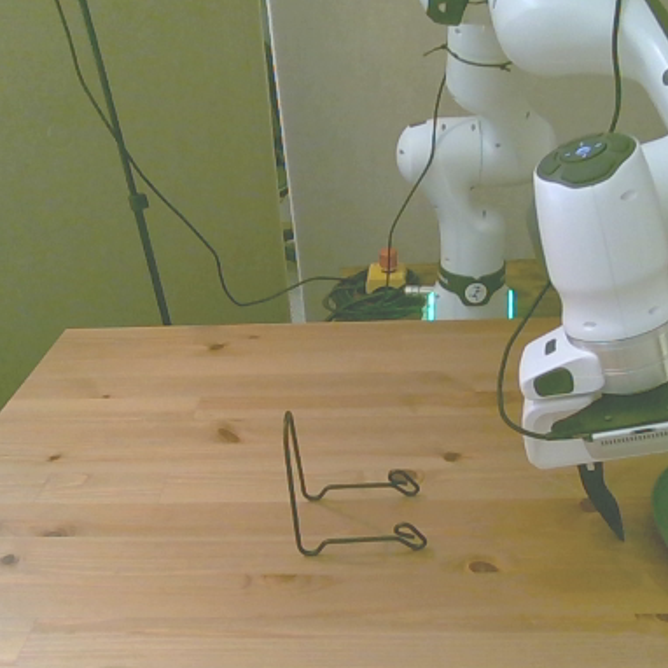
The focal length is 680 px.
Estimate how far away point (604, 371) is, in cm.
50.9
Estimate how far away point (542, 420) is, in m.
0.568
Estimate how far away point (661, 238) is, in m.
0.469
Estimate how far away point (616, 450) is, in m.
0.566
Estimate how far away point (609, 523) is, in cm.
61.3
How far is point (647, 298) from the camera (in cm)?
48.0
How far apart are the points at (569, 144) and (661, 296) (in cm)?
12.7
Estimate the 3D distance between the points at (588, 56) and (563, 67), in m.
0.027
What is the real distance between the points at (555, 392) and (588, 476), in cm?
10.4
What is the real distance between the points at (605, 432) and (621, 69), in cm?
33.2
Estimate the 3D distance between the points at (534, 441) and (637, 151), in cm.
24.3
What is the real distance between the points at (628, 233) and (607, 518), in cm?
27.4
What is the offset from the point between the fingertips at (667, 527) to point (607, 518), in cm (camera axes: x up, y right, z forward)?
0.8, -5.4, -0.2
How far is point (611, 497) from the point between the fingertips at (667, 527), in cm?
6.4
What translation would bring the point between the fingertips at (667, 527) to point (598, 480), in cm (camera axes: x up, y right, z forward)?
4.5, -6.8, -2.0
